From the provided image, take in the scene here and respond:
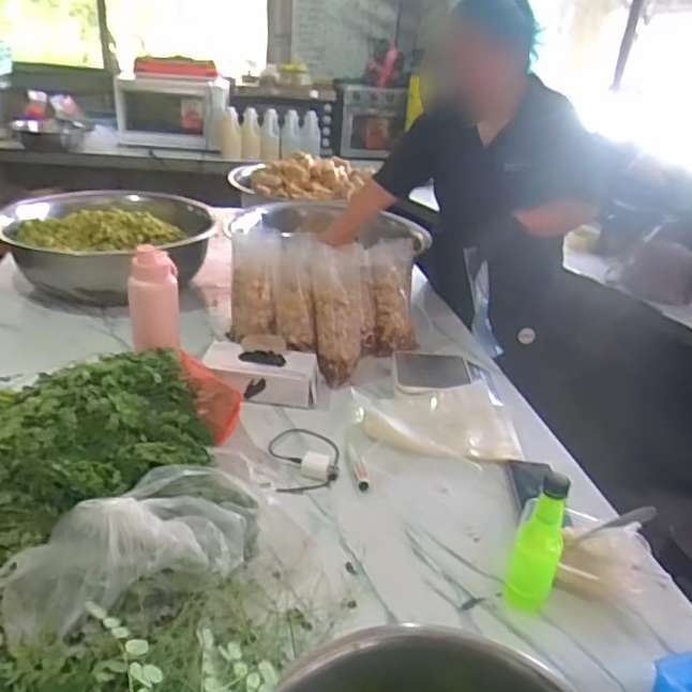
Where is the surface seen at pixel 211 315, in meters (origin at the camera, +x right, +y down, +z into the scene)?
(-0.334, -0.076, 1.506)

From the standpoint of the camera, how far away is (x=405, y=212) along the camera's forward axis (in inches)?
68.48

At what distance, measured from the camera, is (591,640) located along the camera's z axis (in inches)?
30.13

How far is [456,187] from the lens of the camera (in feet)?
5.188

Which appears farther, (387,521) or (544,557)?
(387,521)

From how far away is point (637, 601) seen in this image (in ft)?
2.609

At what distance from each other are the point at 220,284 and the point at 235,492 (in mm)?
1069

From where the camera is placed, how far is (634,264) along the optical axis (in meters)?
1.946

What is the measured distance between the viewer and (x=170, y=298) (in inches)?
45.42

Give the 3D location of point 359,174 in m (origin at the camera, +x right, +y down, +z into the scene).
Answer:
(0.047, -0.604, 2.132)

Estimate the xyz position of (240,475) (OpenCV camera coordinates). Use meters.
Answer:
(-0.152, 0.186, 0.874)

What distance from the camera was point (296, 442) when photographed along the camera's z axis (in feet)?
3.510

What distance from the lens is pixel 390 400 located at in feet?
3.861

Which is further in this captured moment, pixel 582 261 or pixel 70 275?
pixel 582 261

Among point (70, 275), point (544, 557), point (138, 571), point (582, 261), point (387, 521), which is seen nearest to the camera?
point (138, 571)

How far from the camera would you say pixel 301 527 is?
888 mm

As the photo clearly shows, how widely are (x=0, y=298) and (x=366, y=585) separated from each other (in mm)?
1209

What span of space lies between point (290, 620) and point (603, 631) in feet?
1.315

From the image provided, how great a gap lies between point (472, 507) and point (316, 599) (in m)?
0.302

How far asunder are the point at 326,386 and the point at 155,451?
44.7cm

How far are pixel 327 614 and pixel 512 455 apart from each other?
18.42 inches

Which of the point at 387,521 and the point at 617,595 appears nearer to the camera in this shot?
the point at 617,595

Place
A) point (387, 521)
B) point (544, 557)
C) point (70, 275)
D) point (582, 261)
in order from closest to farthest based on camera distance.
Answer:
point (544, 557) → point (387, 521) → point (70, 275) → point (582, 261)
